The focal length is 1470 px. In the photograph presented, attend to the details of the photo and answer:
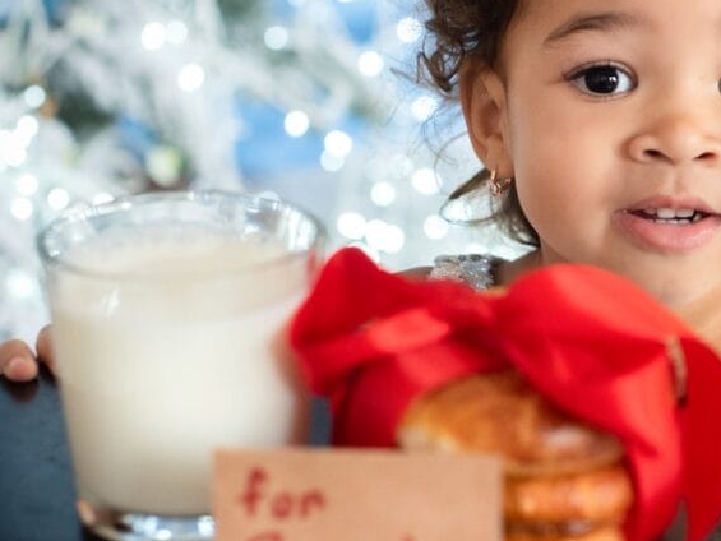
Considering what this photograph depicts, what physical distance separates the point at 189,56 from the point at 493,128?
4.52 feet

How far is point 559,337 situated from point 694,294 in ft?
1.49

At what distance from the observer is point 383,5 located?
9.13 ft

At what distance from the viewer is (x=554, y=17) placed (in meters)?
1.13

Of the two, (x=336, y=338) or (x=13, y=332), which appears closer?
(x=336, y=338)

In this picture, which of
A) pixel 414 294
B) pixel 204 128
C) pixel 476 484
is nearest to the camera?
pixel 476 484

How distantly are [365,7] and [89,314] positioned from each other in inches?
117

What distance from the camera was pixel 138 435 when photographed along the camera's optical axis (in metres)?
0.69

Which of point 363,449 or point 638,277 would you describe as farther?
point 638,277

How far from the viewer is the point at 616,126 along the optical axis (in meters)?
1.06

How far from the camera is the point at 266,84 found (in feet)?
9.02

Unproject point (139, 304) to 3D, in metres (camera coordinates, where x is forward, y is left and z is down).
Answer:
(0.67, 0.10, 0.02)

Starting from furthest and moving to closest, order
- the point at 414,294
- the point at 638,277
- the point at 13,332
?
the point at 13,332
the point at 638,277
the point at 414,294

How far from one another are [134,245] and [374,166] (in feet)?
7.34

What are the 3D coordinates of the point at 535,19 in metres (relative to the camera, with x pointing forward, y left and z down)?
(1.16, -0.14, -0.20)

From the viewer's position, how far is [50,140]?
2.26m

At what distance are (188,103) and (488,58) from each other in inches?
50.2

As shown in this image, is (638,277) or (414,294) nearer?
(414,294)

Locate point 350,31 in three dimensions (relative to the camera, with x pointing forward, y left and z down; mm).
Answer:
(3612, 25, -591)

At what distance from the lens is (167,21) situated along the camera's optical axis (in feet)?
8.33

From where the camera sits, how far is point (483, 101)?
50.8 inches

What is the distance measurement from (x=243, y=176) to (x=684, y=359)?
2.90 m

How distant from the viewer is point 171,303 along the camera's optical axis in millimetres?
672
